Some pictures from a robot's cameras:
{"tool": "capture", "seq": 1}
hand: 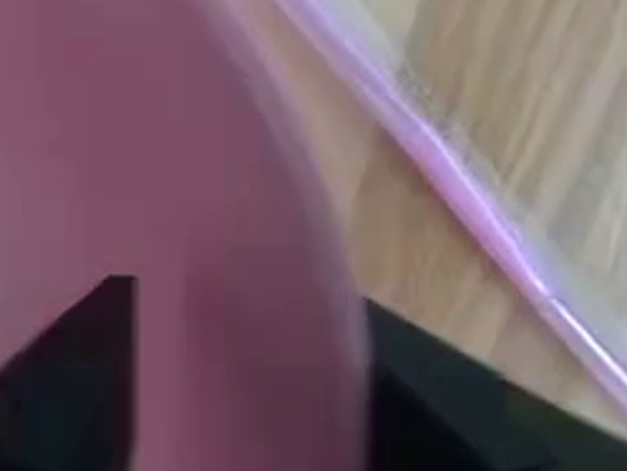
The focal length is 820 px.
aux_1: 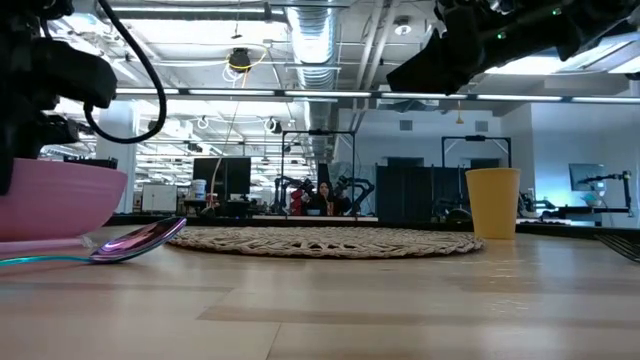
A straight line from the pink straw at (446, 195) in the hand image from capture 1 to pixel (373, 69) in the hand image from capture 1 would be three centimetres long.
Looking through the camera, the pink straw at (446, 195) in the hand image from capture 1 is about sixteen centimetres away.
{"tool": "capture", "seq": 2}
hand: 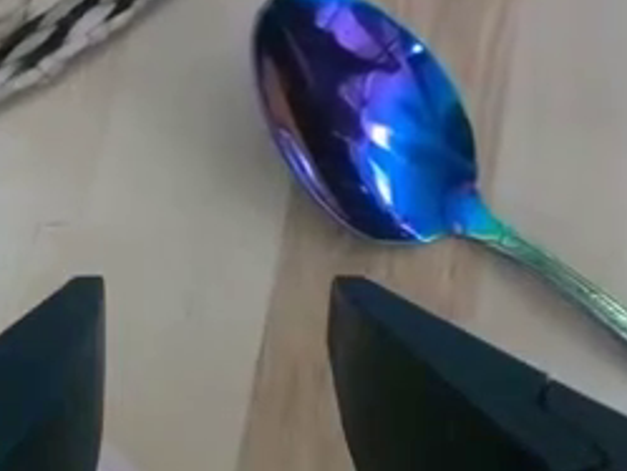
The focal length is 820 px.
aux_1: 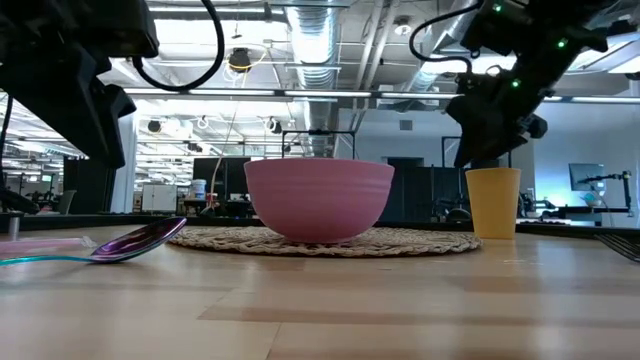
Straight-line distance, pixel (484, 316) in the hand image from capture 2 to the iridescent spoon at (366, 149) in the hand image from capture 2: five centimetres.
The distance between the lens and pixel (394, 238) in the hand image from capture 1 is sixteen centimetres.
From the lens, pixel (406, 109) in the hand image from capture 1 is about fifteen centimetres away.
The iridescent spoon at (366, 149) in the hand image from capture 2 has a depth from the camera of seventeen centimetres.
